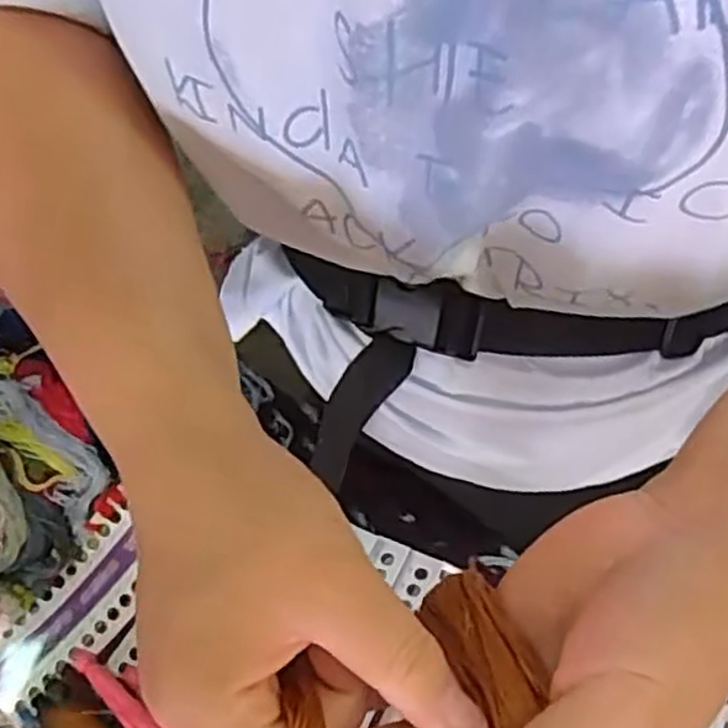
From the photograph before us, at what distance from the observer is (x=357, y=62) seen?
234mm

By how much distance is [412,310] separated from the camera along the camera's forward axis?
0.35 m

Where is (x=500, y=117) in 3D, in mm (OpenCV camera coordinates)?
(36, -61, 232)

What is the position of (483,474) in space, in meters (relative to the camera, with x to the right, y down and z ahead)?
(0.059, 0.058, 0.400)

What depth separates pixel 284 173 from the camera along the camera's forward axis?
291 millimetres

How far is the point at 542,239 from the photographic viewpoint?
291 mm

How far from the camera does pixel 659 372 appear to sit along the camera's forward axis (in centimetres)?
36.1

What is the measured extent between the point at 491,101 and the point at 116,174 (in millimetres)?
132

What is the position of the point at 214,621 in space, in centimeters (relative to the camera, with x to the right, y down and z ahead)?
(-3.8, 6.7, 19.9)

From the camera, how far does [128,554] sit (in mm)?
622

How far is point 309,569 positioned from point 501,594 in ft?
0.28

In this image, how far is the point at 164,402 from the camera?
233 millimetres

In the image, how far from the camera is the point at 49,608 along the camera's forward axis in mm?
606

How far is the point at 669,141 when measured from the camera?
22.2 cm

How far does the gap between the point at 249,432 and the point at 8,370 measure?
575mm

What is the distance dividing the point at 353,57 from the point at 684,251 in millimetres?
118
